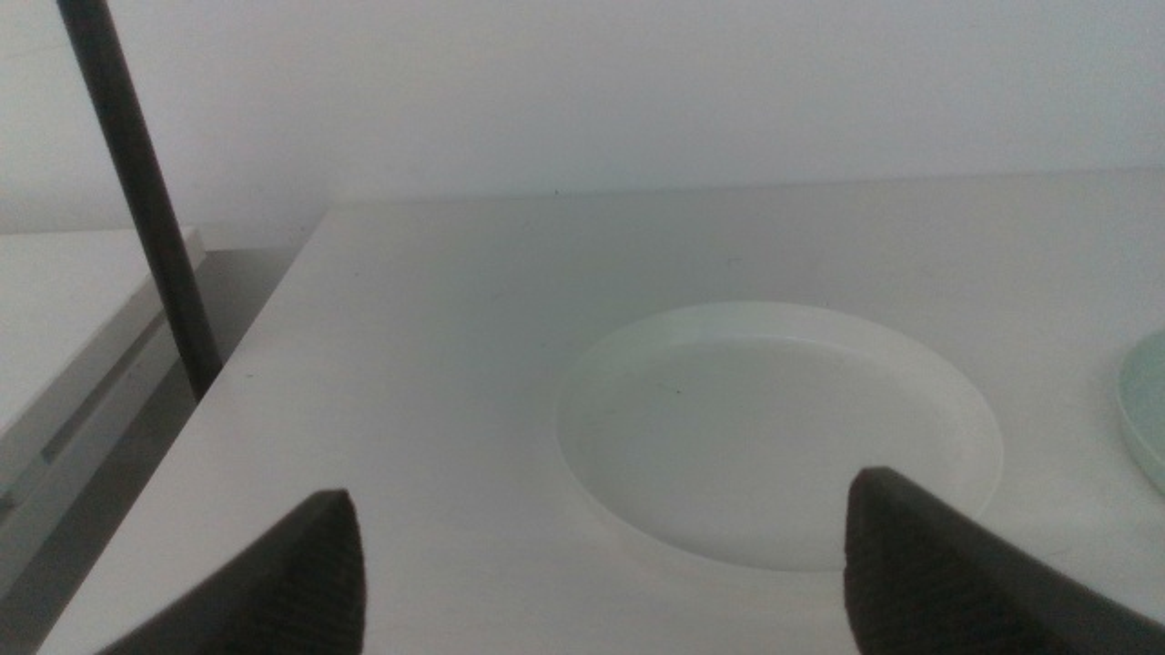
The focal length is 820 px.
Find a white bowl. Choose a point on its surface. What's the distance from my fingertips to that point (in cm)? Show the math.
Where the fingertips would meet: pixel (609, 542), depth ≈ 11.9 cm
White bowl: pixel (783, 428), depth ≈ 38.1 cm
Forward = object depth − fingertip depth = 38.1 − 11.9 = 26.2 cm
Right of the fingertips ≈ 8.9 cm
Down from the fingertips ≈ 1.6 cm
Straight-line distance = √(forward² + right² + down²) = √(26.2² + 8.9² + 1.6²) = 27.7 cm
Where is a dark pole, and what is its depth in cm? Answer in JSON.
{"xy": [135, 201], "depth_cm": 39.0}
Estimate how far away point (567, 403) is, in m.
0.395
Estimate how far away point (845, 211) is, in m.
0.599
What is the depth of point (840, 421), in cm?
38.3
